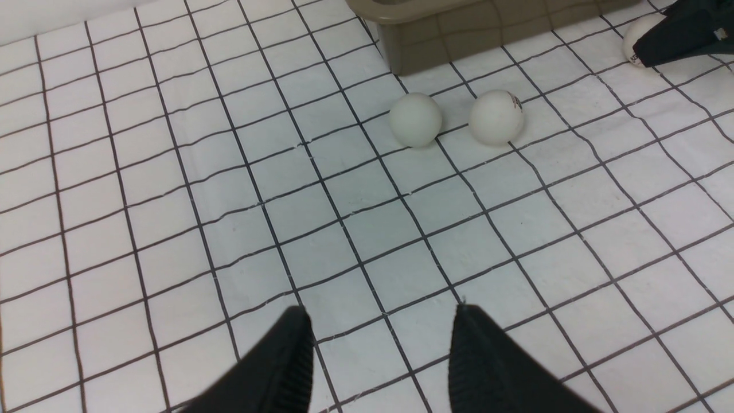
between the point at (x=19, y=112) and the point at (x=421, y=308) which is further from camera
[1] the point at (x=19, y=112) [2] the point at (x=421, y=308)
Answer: [1]
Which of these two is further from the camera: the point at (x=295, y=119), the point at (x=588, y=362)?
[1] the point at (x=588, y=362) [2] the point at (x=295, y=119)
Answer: [2]
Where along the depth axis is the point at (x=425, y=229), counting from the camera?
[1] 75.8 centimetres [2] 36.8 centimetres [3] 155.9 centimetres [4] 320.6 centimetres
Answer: [2]
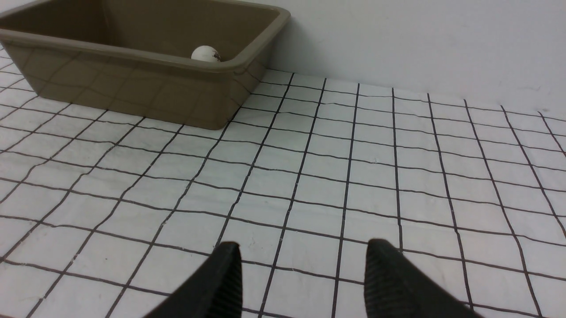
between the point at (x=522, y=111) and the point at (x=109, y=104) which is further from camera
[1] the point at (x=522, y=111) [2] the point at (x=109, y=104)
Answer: [1]
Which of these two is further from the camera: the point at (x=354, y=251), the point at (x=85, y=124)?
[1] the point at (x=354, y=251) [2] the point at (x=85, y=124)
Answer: [2]
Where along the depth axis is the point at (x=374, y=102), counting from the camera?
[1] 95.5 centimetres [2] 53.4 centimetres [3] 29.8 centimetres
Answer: [2]
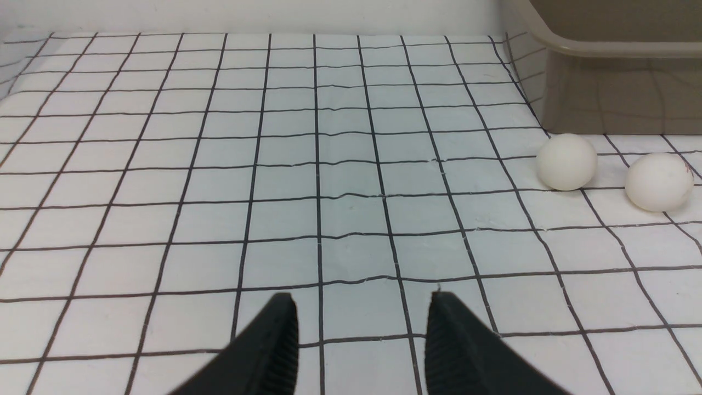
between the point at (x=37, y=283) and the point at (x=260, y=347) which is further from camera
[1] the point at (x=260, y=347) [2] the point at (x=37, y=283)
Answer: [2]
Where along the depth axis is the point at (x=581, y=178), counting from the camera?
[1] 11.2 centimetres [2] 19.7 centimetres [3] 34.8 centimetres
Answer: [3]
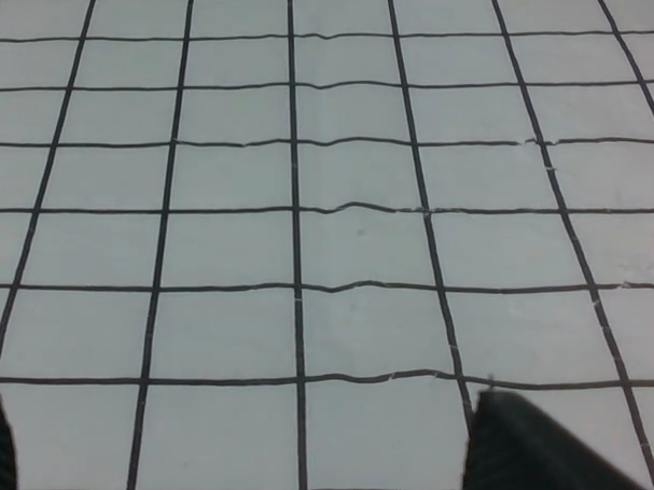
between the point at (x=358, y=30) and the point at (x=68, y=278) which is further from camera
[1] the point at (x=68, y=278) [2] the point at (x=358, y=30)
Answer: [2]
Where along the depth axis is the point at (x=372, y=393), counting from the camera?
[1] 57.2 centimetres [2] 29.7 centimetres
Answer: [2]
